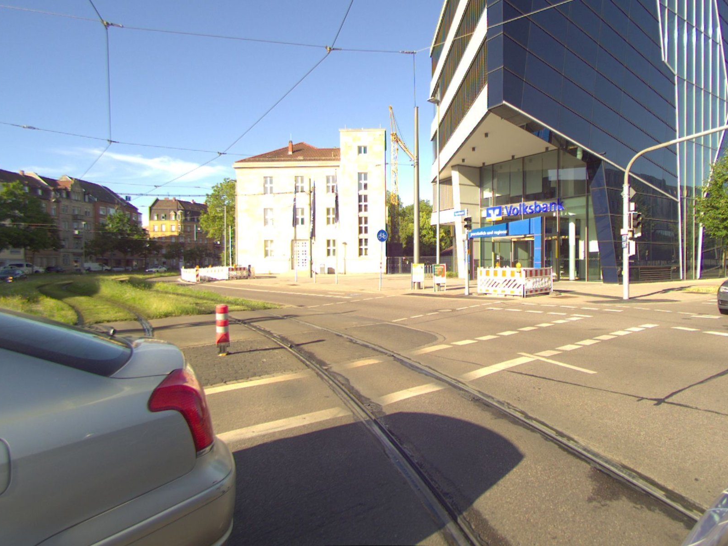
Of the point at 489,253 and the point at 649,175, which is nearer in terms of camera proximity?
the point at 649,175

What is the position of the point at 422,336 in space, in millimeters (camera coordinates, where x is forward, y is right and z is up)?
(8676, 1119, -1177)

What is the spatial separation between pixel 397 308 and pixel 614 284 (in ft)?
44.5

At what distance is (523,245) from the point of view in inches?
1445

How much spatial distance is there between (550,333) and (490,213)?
25722mm

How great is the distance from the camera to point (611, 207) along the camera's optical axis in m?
23.4

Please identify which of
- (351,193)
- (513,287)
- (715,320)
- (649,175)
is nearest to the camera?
(715,320)

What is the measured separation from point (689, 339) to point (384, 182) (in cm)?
4332

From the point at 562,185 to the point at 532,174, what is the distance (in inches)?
90.9

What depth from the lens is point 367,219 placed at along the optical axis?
163ft

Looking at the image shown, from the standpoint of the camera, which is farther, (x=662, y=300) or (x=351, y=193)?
(x=351, y=193)

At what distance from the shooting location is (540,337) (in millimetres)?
8273

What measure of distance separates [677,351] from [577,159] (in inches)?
953

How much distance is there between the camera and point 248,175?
170 feet

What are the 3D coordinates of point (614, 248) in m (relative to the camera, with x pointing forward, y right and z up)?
(23.86, 13.39, 1.26)

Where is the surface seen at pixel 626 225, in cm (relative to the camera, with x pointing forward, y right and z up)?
(1602, 946, 163)

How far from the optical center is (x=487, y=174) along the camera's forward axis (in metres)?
34.0

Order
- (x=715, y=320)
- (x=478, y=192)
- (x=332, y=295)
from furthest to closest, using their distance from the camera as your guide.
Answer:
(x=478, y=192), (x=332, y=295), (x=715, y=320)

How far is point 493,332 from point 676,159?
2623 centimetres

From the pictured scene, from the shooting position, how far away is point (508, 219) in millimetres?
29024

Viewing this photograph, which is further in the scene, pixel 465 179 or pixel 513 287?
pixel 465 179

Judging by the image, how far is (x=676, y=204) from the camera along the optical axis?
27432 mm

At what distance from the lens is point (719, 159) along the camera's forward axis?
21078mm
